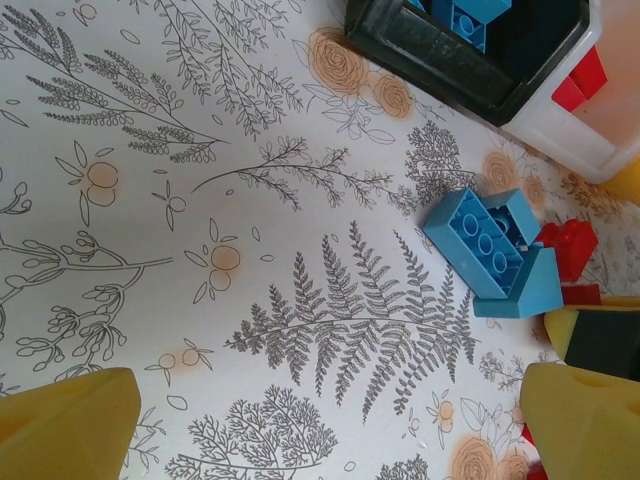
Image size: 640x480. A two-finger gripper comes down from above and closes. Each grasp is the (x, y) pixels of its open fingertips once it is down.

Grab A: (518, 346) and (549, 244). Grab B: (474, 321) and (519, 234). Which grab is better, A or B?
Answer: B

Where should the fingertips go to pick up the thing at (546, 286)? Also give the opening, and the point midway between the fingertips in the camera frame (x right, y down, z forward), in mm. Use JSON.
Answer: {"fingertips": [[481, 188], [496, 326]], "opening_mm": 90, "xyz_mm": [107, 10, 251]}

